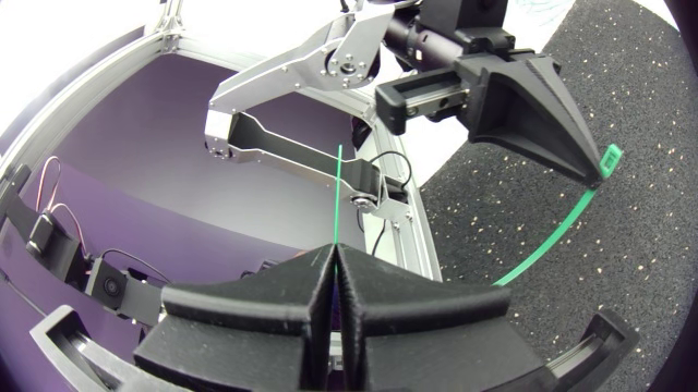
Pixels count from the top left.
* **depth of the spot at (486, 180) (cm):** 34.4
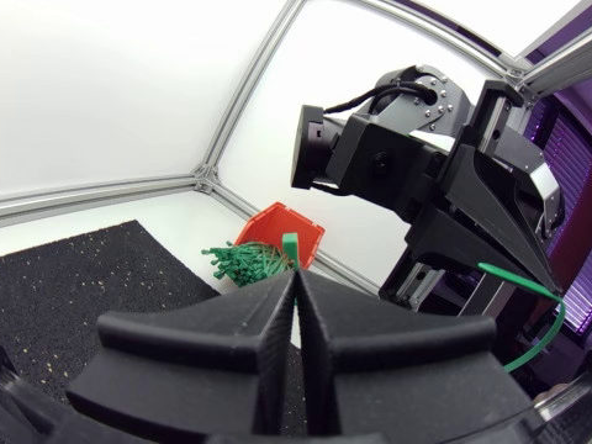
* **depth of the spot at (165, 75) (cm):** 51.3
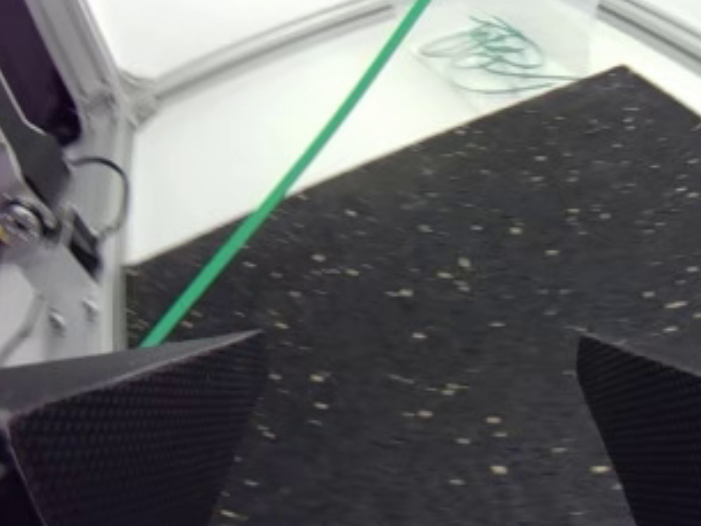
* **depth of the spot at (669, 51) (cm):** 51.4
